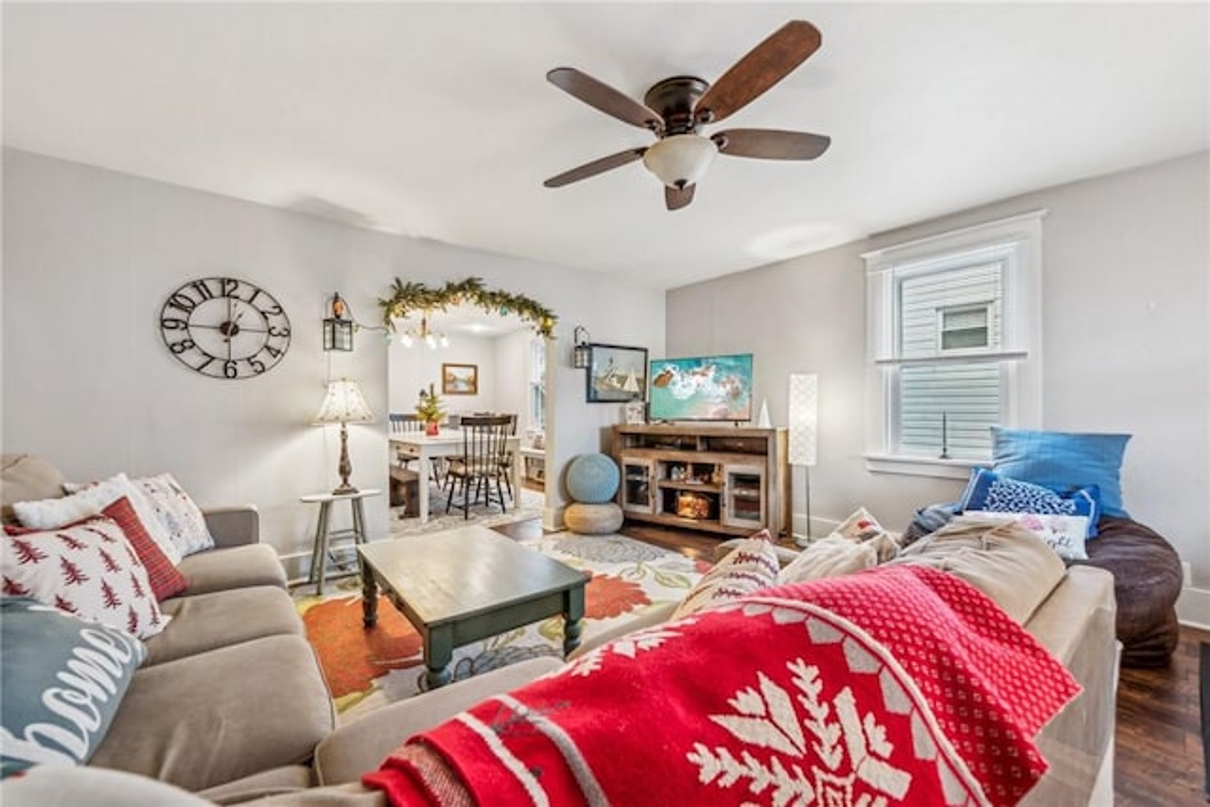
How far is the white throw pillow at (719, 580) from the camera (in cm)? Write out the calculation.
Edges: (672, 613), (778, 575)
Physical size ≈ 23.5 cm
Size in the image = sqrt((778 - 672)^2 + (613 - 575)^2) = 113 px
Focal length ≈ 490 px
Depth = focal length * physical size / size in the image = 490 * 23.5 / 113 = 101.9 cm
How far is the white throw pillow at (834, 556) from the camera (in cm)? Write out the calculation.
Edges: (780, 572), (877, 556)
Physical size ≈ 21.0 cm
Size in the image = sqrt((877 - 780)^2 + (572 - 556)^2) = 98 px
Depth = focal length * physical size / size in the image = 490 * 21.0 / 98 = 105.0 cm
